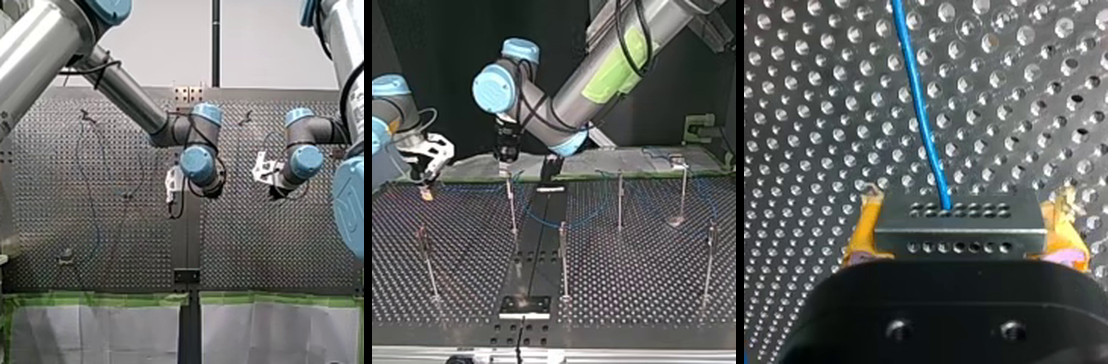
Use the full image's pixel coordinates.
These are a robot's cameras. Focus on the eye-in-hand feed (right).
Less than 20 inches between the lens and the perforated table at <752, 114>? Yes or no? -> Yes
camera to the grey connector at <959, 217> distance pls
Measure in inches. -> 4.5 inches from the camera.
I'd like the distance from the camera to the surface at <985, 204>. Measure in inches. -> 4.6 inches.
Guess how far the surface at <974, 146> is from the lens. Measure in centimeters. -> Close to 28.4 centimeters.
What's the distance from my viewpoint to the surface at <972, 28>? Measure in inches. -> I'd say 9.7 inches.
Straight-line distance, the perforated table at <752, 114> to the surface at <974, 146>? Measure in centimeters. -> I'd say 16.7 centimeters.
